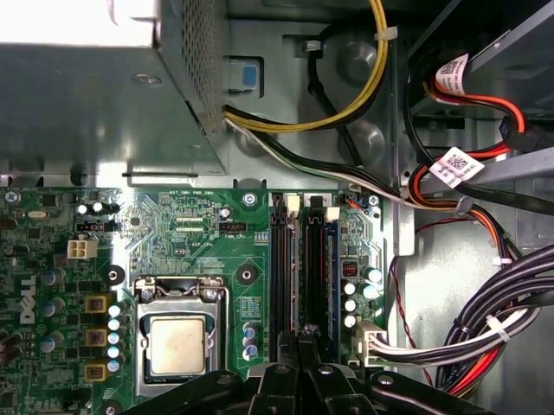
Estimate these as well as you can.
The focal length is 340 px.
> Was the camera aimed too far left to have the square silver processor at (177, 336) centred?
no
> Which direction, left or right, would a camera pan that heads toward the square silver processor?
left
